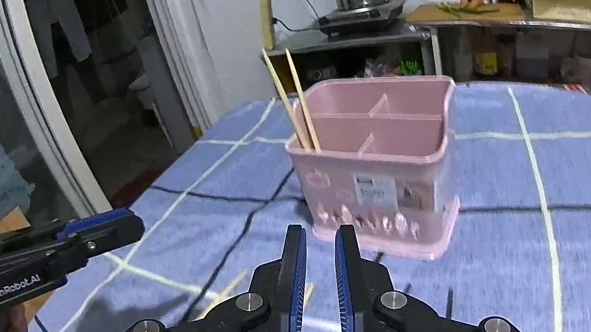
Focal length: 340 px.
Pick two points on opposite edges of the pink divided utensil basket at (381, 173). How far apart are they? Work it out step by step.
Actual span ≈ 17.1 cm
Edge pixels: (368, 78), (375, 248)
Span in pixels = √((375 - 368)² + (248 - 78)²) = 170 px
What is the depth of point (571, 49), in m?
1.105
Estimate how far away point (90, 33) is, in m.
2.390
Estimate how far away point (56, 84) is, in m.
2.309
